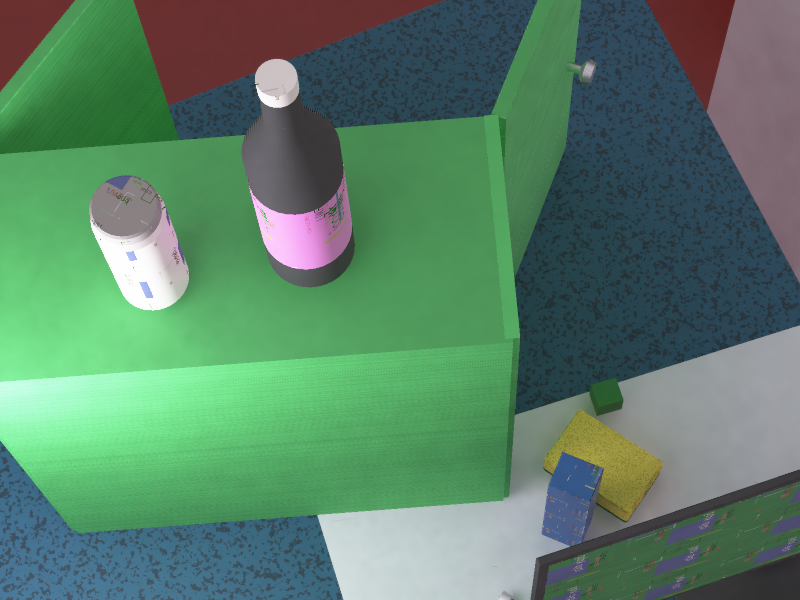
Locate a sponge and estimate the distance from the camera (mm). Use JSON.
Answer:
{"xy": [613, 455], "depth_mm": 1971}

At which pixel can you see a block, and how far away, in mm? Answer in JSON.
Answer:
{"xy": [606, 396], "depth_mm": 2003}

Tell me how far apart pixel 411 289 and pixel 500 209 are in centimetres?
10.6

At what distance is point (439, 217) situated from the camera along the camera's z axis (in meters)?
1.581

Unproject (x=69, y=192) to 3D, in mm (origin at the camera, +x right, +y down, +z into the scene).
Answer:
(-289, -94, 1603)

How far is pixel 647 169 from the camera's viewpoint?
2137 mm

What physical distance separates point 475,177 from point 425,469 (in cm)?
39.1

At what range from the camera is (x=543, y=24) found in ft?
5.408

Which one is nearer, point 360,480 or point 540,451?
point 360,480

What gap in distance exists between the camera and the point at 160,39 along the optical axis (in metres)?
3.068

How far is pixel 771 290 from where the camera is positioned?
207.6 centimetres

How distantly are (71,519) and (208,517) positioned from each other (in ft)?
0.477

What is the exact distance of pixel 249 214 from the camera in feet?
5.213

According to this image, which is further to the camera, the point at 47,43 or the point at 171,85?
the point at 171,85

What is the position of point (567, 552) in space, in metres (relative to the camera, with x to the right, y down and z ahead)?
(0.141, 0.213, 1.545)

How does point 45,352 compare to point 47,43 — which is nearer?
point 45,352

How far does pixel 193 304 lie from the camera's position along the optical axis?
61.41 inches

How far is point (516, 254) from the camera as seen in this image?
79.88 inches

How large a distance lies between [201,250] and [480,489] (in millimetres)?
512
